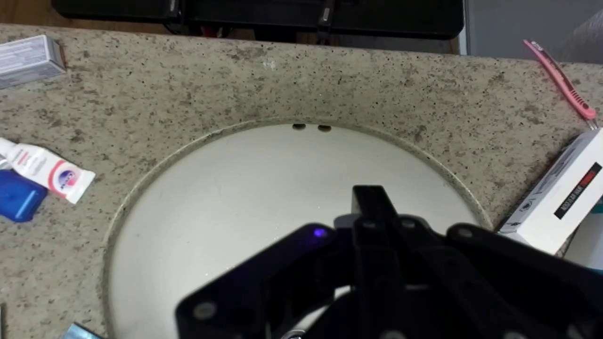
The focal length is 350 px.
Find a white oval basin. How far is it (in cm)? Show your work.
Pixel: (226, 203)
Edge pixels: (103, 267), (426, 153)
Size in pixels = √((426 − 103)² + (267 − 153)²) = 343 px
True size ≈ 37.4 cm
Distance = focal length × true size ÷ size in pixels = 350 × 37.4 ÷ 343 = 38.2 cm
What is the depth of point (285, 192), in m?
0.39
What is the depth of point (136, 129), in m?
0.38
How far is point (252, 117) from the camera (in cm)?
39.4
